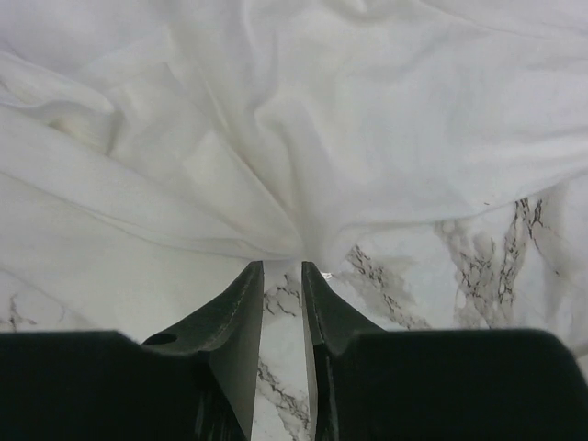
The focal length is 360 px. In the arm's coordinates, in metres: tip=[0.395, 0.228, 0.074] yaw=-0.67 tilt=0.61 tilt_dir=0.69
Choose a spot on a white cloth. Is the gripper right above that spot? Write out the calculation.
White cloth: at (175, 130)
Where the gripper would land: (272, 234)
Offset right in the picture ~ -0.046 m
Offset up in the picture ~ 0.055 m
Picture right, in the arm's axes = (cos(yaw), sin(yaw)) = (cos(-0.67), sin(-0.67)) = (0.784, -0.621)
Picture up, in the arm's axes = (-sin(yaw), cos(yaw)) = (0.621, 0.784)
Move = offset right * picture right + offset up * picture up = -0.046 * (0.784, -0.621) + 0.055 * (0.621, 0.784) = (-0.002, 0.072) m
Target = tip + move = (0.395, 0.228) + (-0.002, 0.072) = (0.393, 0.300) m
Distance to move = sqrt((-0.002)**2 + 0.072**2) = 0.072 m
Lined up (within 0.02 m)? 0.072 >= 0.02, so no
